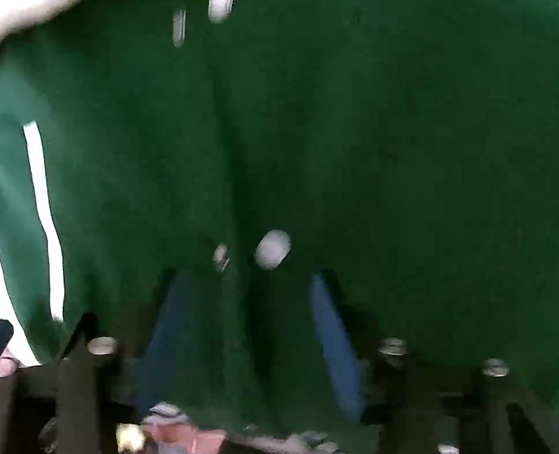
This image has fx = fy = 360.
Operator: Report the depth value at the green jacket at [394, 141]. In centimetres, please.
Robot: Its depth is about 12.1 centimetres.
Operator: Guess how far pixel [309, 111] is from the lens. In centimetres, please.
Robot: Maybe 12.9 centimetres.
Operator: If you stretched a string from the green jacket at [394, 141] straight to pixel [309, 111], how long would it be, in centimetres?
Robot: About 3.5 centimetres apart.
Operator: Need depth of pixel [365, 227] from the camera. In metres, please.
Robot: Around 0.133 metres.
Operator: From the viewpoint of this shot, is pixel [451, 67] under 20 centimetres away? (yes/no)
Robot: Yes.
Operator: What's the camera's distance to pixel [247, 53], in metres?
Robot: About 0.129 metres.
